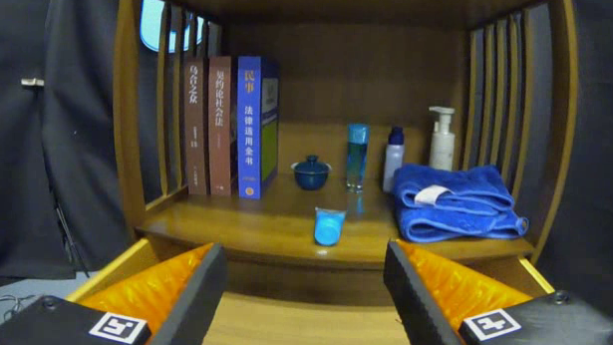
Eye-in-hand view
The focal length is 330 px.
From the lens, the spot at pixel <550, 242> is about 80.3cm away.
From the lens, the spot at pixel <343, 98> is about 65.1cm away.
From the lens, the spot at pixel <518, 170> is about 40.9cm away.
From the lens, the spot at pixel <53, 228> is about 109.0cm away.
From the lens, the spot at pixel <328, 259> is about 37.3cm away.
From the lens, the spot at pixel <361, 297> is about 40.2cm away.
